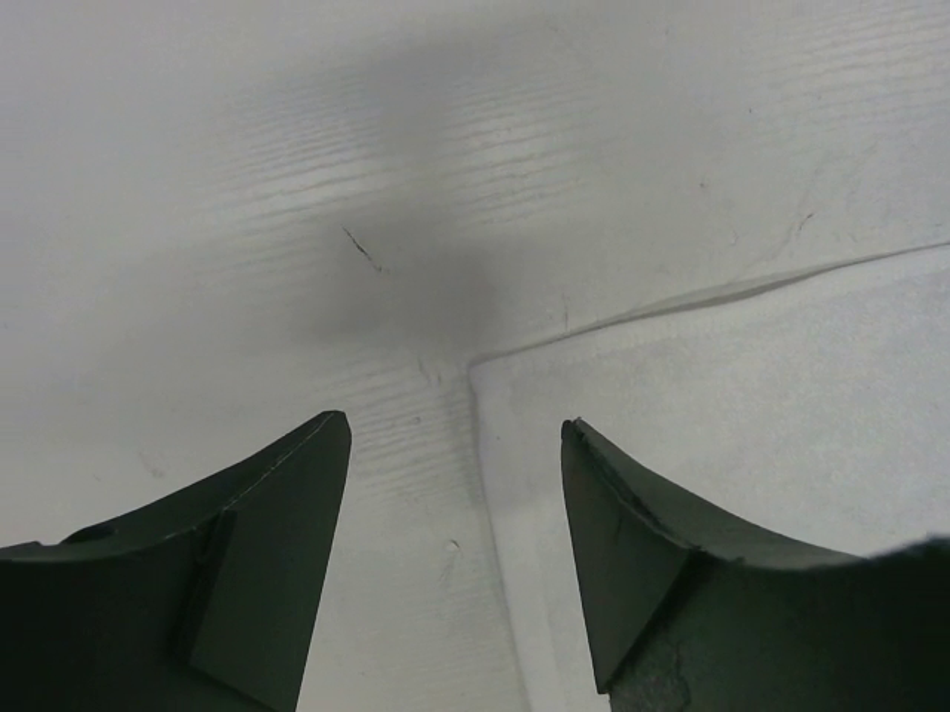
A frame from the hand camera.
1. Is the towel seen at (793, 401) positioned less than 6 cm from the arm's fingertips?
nope
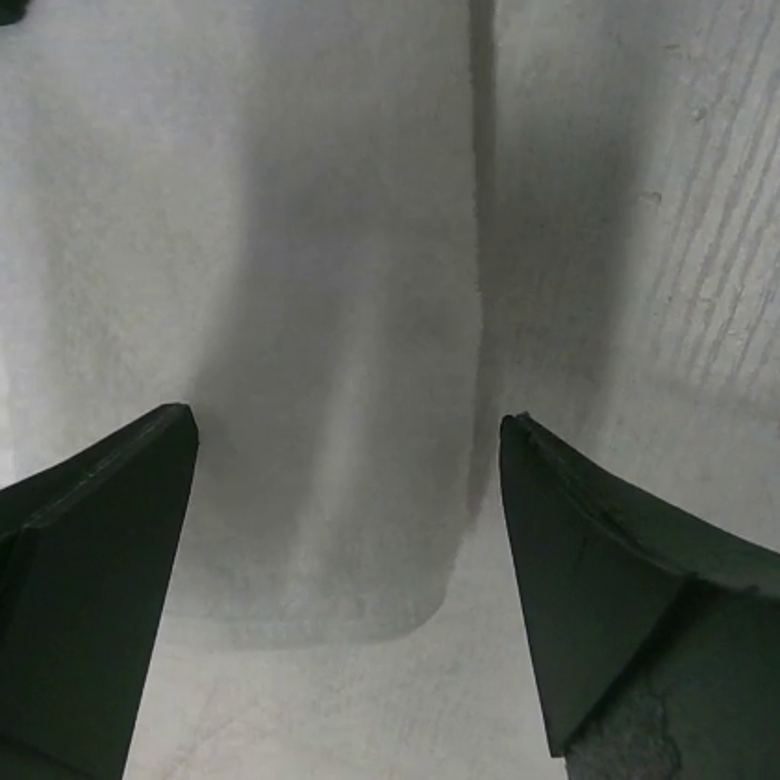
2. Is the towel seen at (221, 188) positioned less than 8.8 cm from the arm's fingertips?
yep
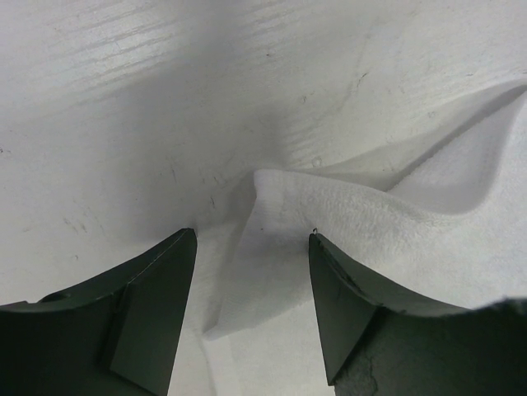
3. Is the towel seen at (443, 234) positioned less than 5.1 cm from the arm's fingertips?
nope
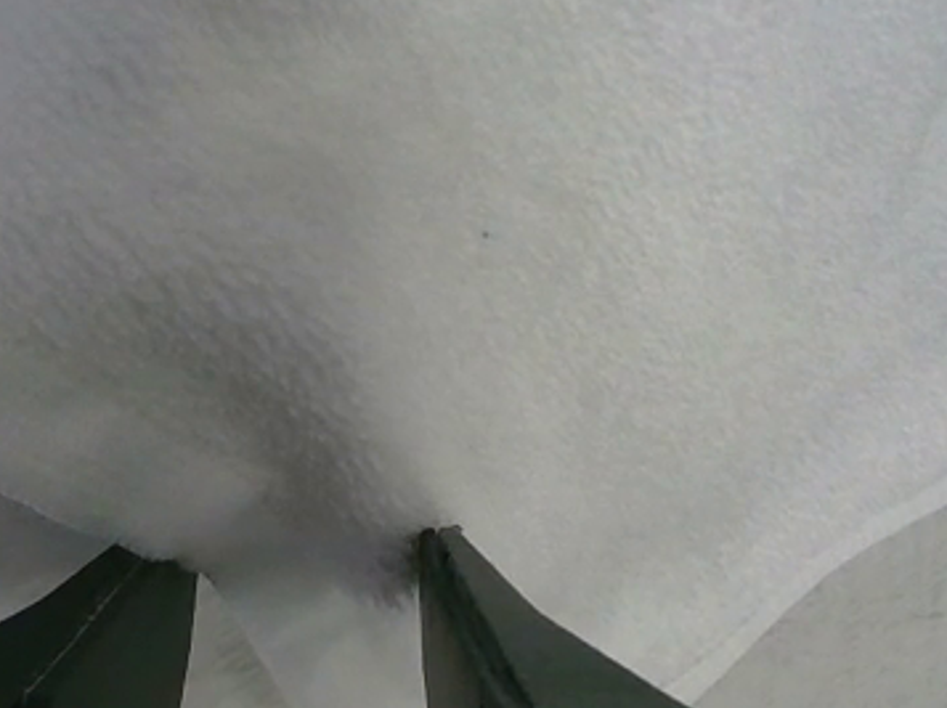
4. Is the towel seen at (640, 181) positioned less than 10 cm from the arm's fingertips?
yep
